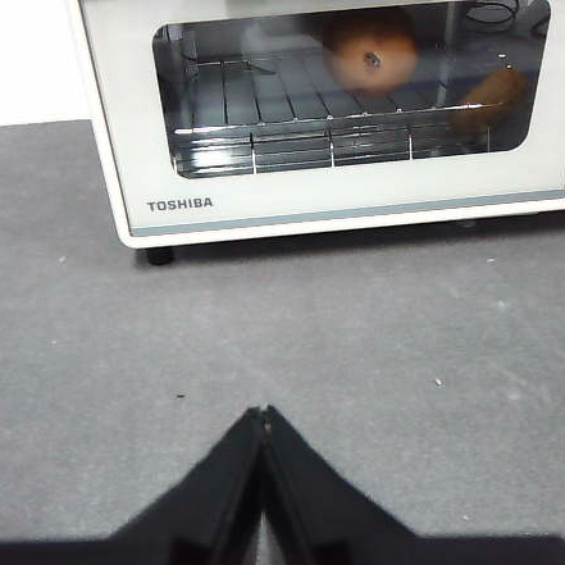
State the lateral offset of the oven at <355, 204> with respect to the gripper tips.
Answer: For the oven at <355, 204>: 6 centimeters to the right.
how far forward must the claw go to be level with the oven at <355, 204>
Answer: Still 28 centimeters.
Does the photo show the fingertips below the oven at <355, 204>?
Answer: Yes.
